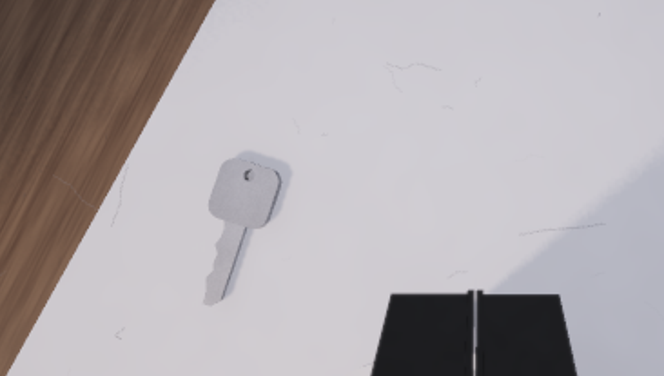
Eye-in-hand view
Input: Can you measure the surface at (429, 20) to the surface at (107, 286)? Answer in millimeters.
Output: 148 millimeters
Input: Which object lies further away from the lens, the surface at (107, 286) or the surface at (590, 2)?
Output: The surface at (107, 286)
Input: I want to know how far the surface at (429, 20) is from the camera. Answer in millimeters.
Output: 215 millimeters
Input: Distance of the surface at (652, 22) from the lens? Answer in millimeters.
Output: 191 millimeters
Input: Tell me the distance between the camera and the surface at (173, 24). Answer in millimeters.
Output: 243 millimeters
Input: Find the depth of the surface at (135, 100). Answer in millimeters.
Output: 246 millimeters
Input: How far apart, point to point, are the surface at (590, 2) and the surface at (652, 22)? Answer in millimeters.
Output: 23 millimeters
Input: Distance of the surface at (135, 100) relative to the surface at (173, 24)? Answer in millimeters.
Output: 31 millimeters
